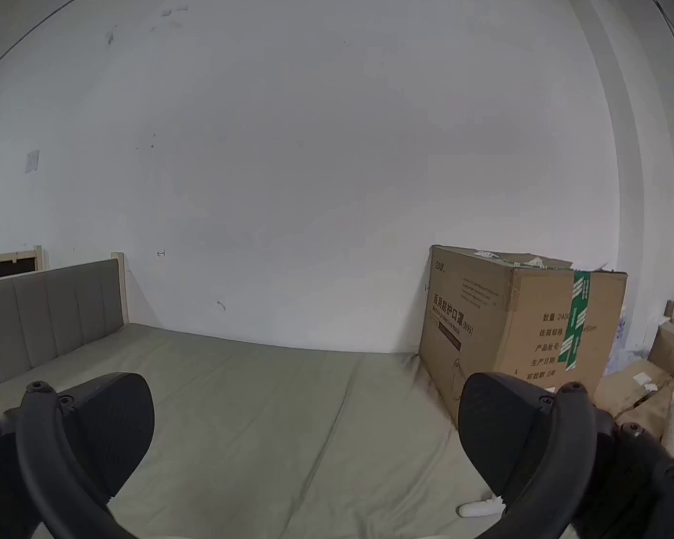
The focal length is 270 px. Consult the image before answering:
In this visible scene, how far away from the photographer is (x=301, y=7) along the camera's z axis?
3.124 ft

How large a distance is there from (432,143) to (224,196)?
37.60 inches

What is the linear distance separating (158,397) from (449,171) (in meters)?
1.410

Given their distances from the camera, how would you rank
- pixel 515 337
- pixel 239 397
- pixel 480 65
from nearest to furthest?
pixel 515 337, pixel 239 397, pixel 480 65

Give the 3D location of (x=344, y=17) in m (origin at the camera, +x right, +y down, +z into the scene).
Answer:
(0.081, -1.235, 0.968)

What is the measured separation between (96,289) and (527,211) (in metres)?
2.084

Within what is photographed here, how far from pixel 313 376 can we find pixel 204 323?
0.601 meters

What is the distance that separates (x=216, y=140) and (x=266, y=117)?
254 mm

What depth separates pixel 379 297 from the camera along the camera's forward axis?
1.196 metres

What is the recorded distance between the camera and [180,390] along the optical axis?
0.747 m

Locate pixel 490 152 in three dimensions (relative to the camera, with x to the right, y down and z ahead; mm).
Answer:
(732, -522, 1085)

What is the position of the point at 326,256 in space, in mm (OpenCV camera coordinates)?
(-46, -55, 1163)

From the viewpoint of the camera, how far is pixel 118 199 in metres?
1.087

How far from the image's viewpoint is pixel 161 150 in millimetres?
1058

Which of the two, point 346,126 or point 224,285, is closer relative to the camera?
point 346,126

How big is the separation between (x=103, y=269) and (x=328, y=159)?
3.861 ft

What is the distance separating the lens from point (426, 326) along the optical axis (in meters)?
1.169

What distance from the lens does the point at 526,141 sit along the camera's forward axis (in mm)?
1068

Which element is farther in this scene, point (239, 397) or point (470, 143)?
point (470, 143)

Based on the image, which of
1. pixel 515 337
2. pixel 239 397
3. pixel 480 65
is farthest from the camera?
pixel 480 65

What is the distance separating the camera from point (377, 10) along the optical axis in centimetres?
96.0

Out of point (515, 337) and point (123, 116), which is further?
point (123, 116)

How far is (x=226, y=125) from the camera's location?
105.3 cm
